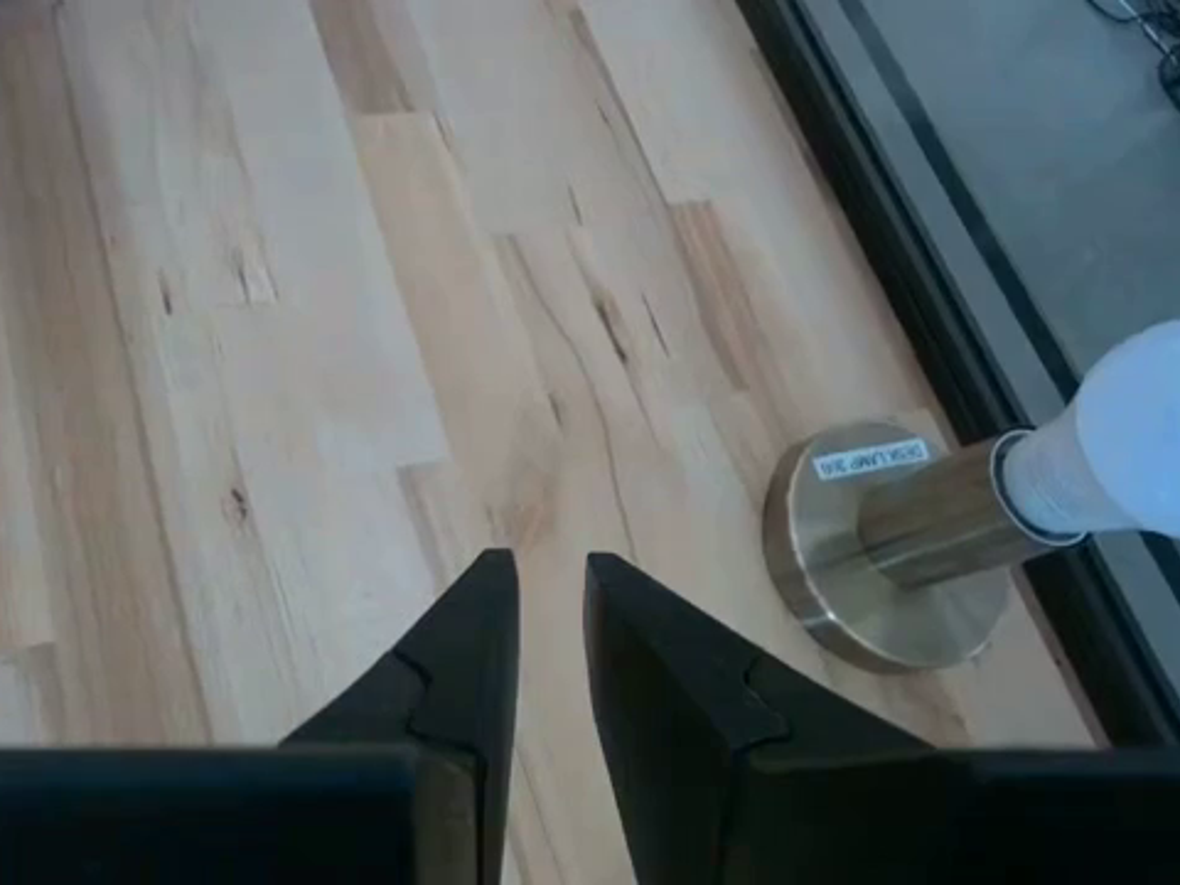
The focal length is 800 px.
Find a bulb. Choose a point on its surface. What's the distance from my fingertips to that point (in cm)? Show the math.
Where the fingertips would meet: pixel (552, 584), depth ≈ 10.9 cm
Bulb: pixel (1144, 463), depth ≈ 19.6 cm
Forward = object depth - fingertip depth = 19.6 - 10.9 = 8.7 cm
Right of the fingertips ≈ 15.5 cm
Down from the fingertips ≈ -1.5 cm
Total distance = √(forward² + right² + down²) = √(8.7² + 15.5² + (-1.5)²) = 17.8 cm
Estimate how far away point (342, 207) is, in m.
0.30
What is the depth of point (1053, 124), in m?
2.02
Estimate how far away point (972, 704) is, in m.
0.30
